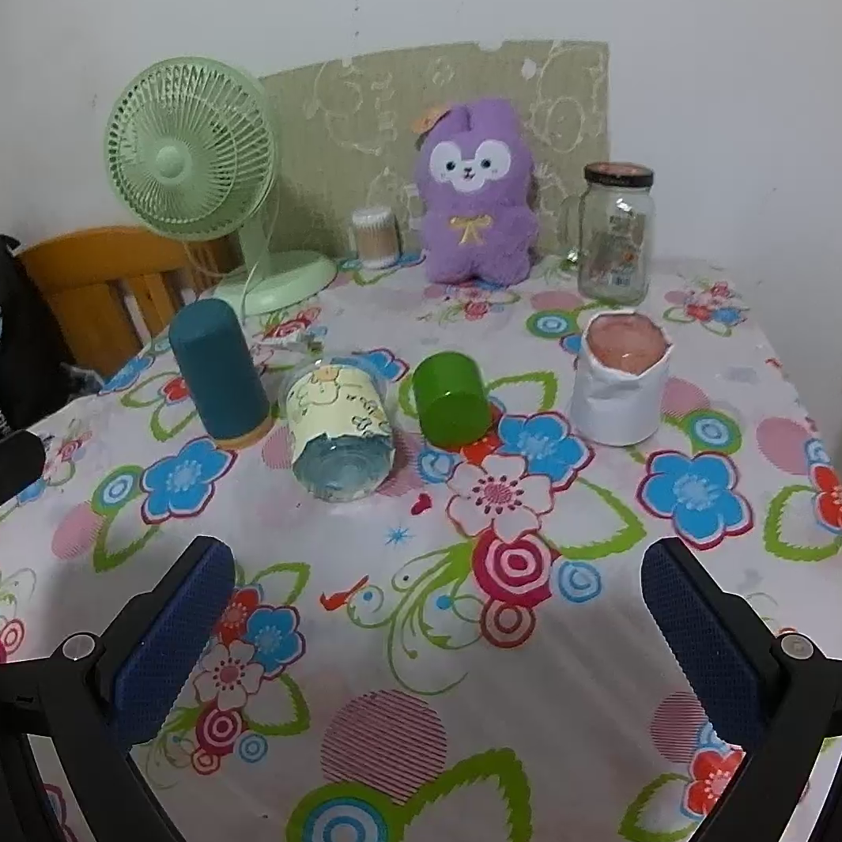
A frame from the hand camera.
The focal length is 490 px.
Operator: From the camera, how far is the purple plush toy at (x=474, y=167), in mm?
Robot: 486 millimeters
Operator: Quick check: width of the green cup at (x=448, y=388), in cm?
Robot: 4.5 centimeters
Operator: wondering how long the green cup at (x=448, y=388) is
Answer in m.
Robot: 0.065 meters
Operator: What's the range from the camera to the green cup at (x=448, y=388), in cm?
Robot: 31.0 centimeters
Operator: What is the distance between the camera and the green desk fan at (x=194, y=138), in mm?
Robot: 387 millimeters
